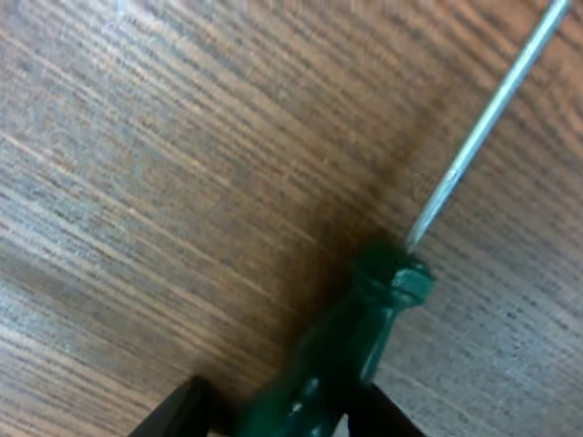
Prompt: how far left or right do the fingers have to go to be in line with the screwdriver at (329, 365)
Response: 1.0 centimeters right, approximately.

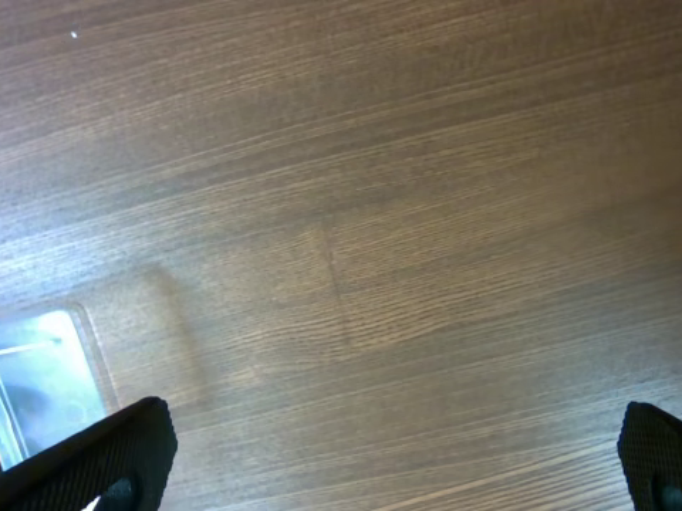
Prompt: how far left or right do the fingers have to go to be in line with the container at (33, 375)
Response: 27.3 centimeters left, approximately.

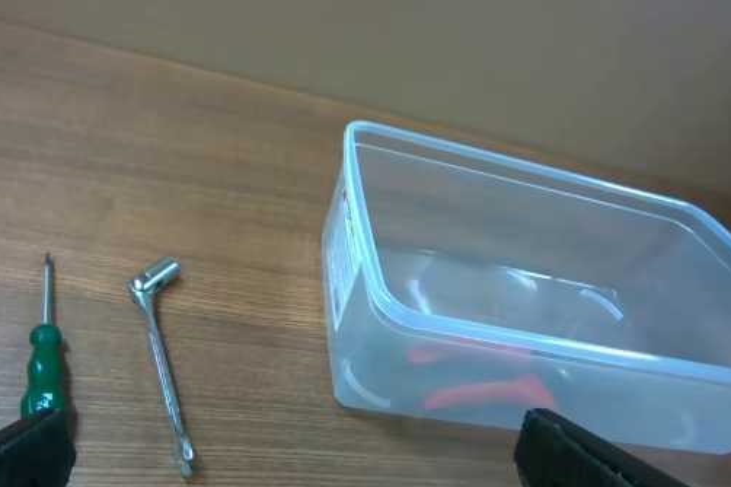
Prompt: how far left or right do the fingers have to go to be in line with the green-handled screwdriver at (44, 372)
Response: 12.5 centimeters left, approximately.

